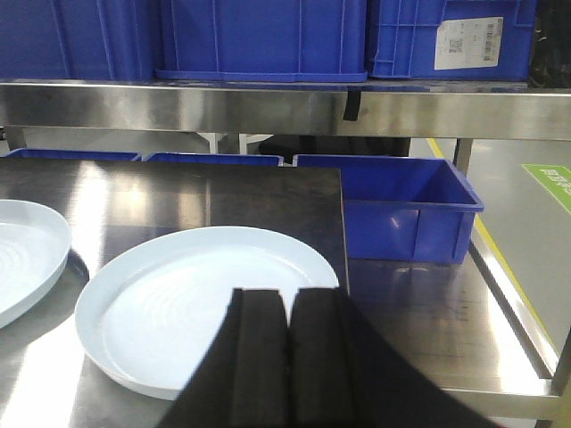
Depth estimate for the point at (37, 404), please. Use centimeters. 24.1 cm.
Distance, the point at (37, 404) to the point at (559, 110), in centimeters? 58.0 cm.
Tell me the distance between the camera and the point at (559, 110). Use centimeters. 52.3 cm.
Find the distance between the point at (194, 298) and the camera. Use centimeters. 31.9 cm.
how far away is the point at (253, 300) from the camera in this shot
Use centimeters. 10.6 cm.
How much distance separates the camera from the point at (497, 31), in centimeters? 72.4 cm.
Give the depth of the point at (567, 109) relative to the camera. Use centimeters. 51.9 cm.
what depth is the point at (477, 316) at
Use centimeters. 95.2 cm.
